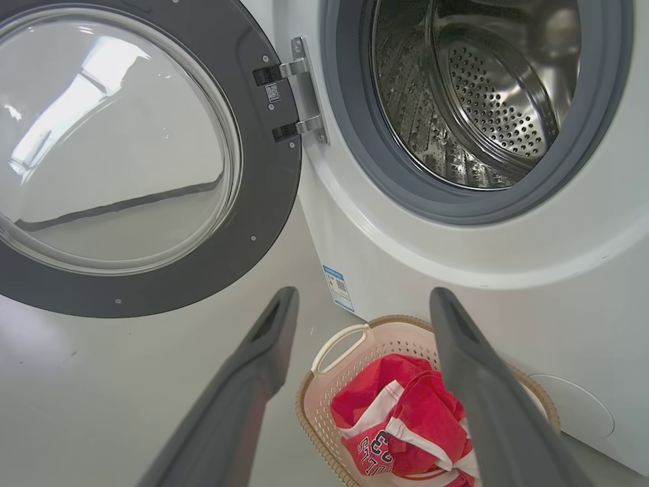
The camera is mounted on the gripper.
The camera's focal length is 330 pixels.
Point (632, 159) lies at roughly 24.8 cm from the camera.
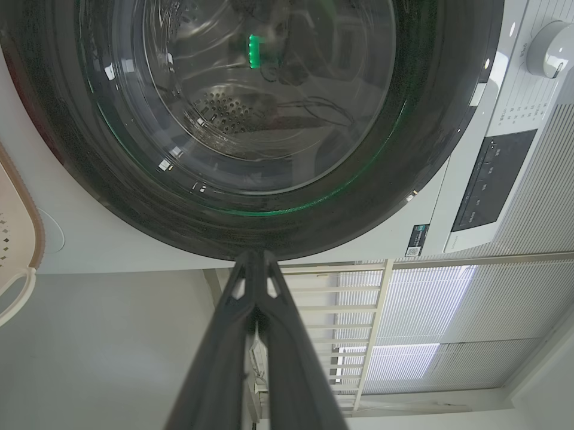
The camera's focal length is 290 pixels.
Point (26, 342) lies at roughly 52.0 cm from the camera.
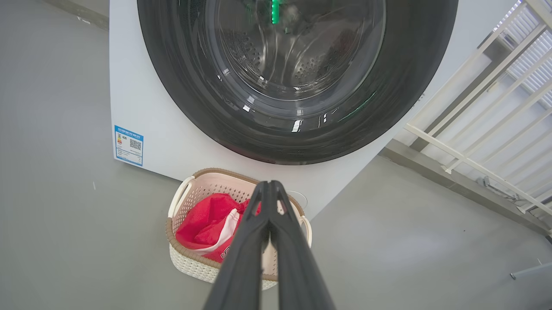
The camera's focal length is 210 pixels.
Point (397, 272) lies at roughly 82.3 cm from the camera.
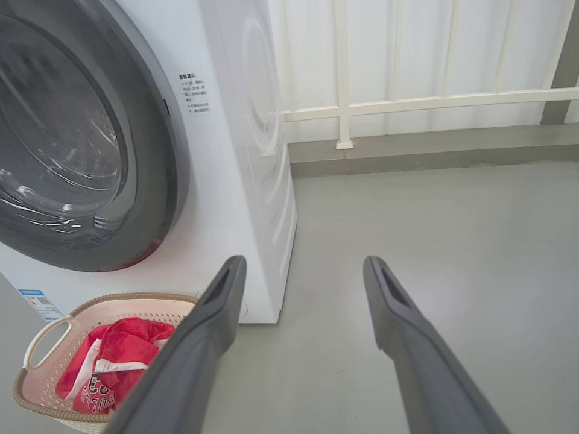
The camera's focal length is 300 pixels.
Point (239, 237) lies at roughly 52.2 cm from the camera.
